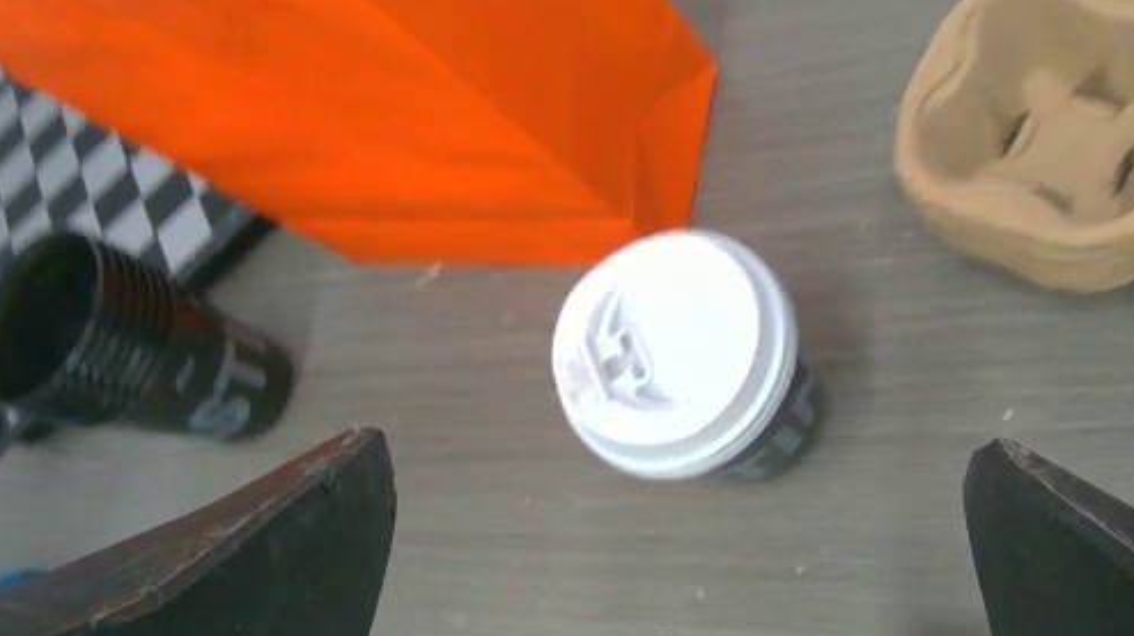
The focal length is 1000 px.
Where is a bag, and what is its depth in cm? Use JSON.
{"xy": [347, 5], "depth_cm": 29.1}
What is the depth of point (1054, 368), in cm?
39.2
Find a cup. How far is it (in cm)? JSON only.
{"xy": [692, 402], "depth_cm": 33.3}
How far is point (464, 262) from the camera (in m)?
0.530
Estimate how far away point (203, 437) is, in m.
0.526
